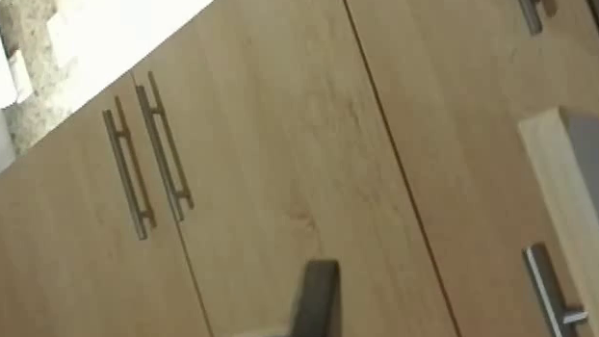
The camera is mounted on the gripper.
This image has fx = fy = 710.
Say the depth of the spot at (99,62). [cm] Roughly is fine. approximately 163 cm
i need the depth for the spot at (37,81)
[cm] Roughly is fine. approximately 185 cm
I want to know how far the spot at (414,220) is from the camera. [cm] Roughly is fine. approximately 75 cm
The spot at (582,160) or the spot at (33,113), farther from camera? the spot at (33,113)
Which is the more faraway one, the spot at (119,205) or the spot at (415,168)? the spot at (119,205)
Please compute the straight-line distance between the spot at (99,62) and the spot at (582,160). [cm] Roughly is fine. approximately 148 cm
